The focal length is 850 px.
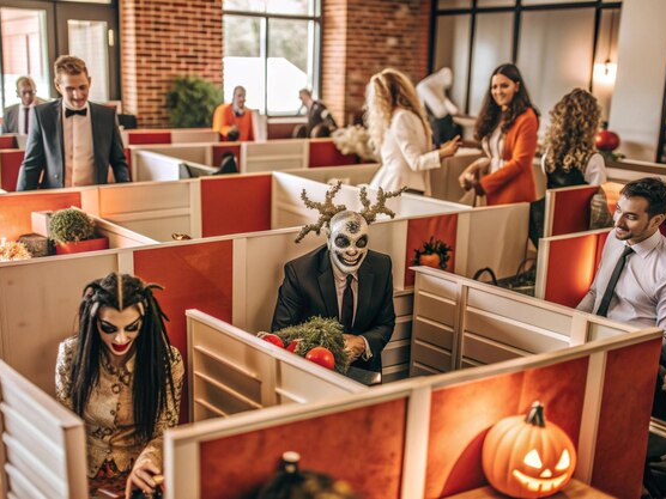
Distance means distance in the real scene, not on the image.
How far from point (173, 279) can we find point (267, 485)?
172 cm

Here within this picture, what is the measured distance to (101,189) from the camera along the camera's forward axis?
4947 millimetres

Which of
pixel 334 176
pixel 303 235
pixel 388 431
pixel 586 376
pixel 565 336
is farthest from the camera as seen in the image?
pixel 334 176

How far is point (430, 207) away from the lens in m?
5.09

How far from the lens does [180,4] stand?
35.0 feet

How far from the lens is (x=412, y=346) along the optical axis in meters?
3.97

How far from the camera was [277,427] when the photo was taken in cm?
202

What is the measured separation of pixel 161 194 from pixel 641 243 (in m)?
2.96

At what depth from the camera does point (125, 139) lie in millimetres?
8359

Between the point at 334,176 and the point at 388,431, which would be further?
the point at 334,176

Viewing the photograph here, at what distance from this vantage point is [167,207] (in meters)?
5.37

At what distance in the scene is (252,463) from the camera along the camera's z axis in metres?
2.01

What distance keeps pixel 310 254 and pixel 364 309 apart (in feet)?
1.09

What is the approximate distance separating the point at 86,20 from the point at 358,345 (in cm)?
844

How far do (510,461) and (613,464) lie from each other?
0.66 meters

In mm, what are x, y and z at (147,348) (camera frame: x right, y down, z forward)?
(-596, 320, 2713)

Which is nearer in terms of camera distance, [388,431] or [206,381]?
[388,431]

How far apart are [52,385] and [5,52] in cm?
802

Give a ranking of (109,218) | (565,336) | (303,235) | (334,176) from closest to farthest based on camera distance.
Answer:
1. (565,336)
2. (303,235)
3. (109,218)
4. (334,176)

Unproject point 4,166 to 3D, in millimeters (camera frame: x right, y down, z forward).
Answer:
(-2612, -657, 6664)

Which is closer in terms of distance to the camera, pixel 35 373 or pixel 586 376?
pixel 586 376

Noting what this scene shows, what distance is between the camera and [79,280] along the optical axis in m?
3.37

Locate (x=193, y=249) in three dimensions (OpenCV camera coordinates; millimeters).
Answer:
(-606, 0, 3661)
